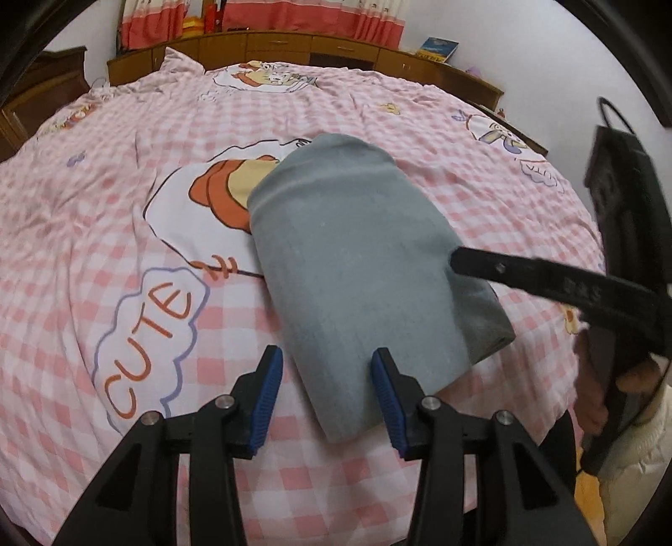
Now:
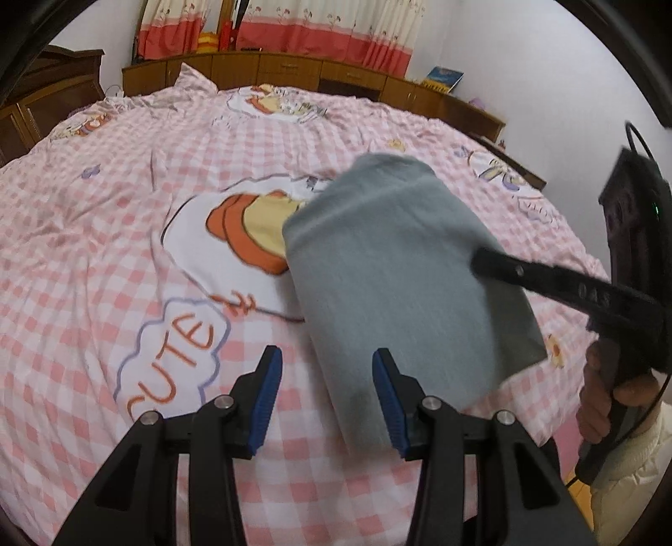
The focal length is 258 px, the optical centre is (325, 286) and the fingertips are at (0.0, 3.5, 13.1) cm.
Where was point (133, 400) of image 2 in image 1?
[110, 380]
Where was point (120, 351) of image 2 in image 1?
[98, 329]
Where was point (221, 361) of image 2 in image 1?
[198, 330]
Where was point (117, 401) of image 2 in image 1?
[95, 382]
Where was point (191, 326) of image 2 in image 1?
[168, 295]
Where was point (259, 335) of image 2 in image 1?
[240, 300]
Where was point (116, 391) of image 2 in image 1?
[93, 372]
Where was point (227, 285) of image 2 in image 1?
[208, 250]
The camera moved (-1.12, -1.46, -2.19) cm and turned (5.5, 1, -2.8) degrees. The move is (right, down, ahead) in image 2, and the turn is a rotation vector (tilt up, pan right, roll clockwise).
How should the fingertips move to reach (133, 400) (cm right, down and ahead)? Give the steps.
In image 1: (110, 380)
Lens distortion: too large to triangulate
Depth ≈ 12.8 cm
Right of the camera ≈ -13.2 cm
Down from the camera ≈ 7.8 cm
Offset = (right, down, depth) - fingertips = (-13.2, 7.8, 12.8) - (0.0, 3.5, 13.1) = (-13.2, 4.3, -0.3) cm
Between the fingers? no
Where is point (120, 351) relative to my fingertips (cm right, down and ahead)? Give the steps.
In image 1: (98, 329)
Lens distortion: too large to triangulate
Depth ≈ 14.4 cm
Right of the camera ≈ -15.4 cm
Down from the camera ≈ 4.9 cm
Offset = (right, down, depth) - fingertips = (-15.4, 4.9, 14.4) - (0.0, 3.5, 13.1) = (-15.4, 1.4, 1.3) cm
Between the fingers? no
